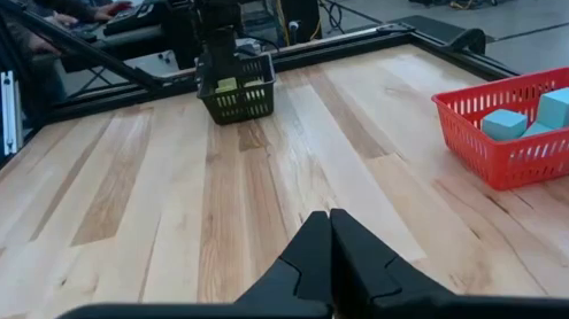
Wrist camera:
Question: Distance, the point at [530, 85] to the point at [322, 60]?
(A) 61 centimetres (B) 41 centimetres
Answer: (B)

Question: So how far away from us is the point at [104, 285] in this picture?
(A) 72 centimetres (B) 47 centimetres (C) 31 centimetres
Answer: (C)

Question: how far away is the point at [104, 285] from the point at [412, 9]
(A) 468 centimetres (B) 243 centimetres
Answer: (A)

Question: Tell me the distance from the camera to the point at [423, 196].
(A) 33 centimetres (B) 10 centimetres (C) 5 centimetres (D) 18 centimetres
Answer: (A)

Question: Now determine: the point at [516, 80] or the point at [322, 60], which is farther from the camera?
(A) the point at [322, 60] (B) the point at [516, 80]
Answer: (A)

Question: I need the actual distance from the point at [516, 80] to the point at [423, 196], not the on-screen one.
(A) 9 centimetres (B) 17 centimetres
Answer: (B)

Question: How far away from the viewer does the point at [530, 85] sit?
(A) 23 centimetres (B) 38 centimetres
Answer: (B)

